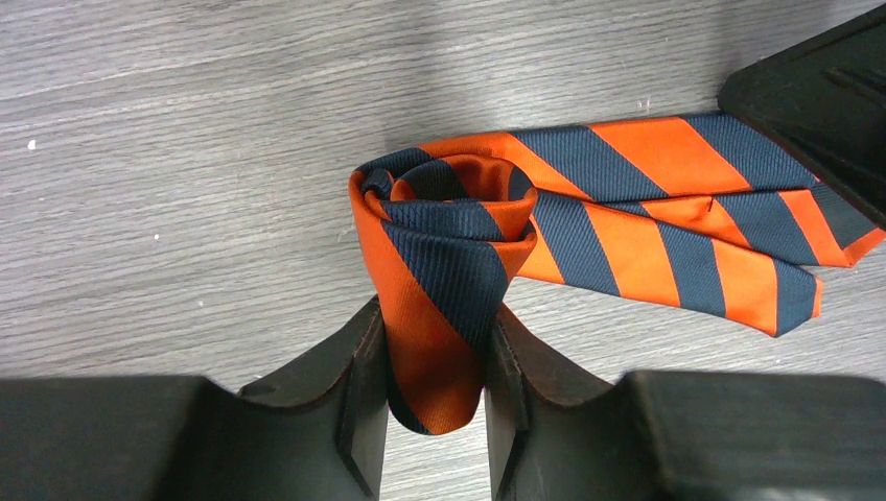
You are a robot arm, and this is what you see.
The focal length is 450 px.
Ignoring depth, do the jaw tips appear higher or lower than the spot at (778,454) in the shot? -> higher
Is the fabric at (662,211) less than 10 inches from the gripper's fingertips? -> yes
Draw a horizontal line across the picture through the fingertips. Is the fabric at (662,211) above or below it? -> above
